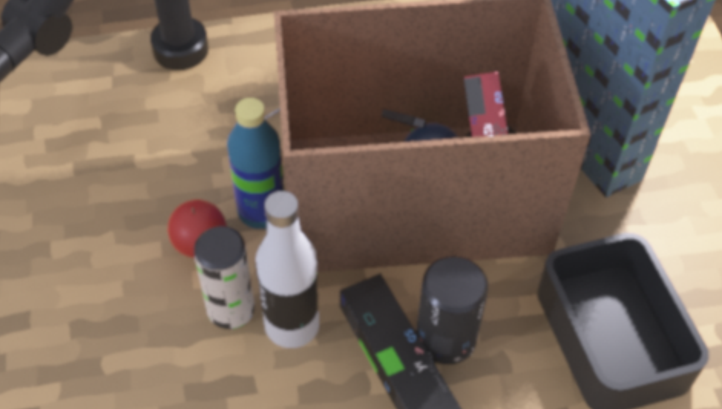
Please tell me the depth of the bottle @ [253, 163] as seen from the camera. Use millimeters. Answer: It's about 1101 mm away.
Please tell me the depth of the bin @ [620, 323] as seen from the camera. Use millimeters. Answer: It's about 1139 mm away.
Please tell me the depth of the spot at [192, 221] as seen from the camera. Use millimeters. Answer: It's about 1138 mm away.
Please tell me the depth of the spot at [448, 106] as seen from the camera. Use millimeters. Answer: It's about 1258 mm away.
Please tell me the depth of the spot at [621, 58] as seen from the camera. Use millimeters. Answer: It's about 1092 mm away.
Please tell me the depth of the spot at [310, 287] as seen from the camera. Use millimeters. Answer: It's about 1035 mm away.
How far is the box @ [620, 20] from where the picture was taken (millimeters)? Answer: I'd say 1067 mm.
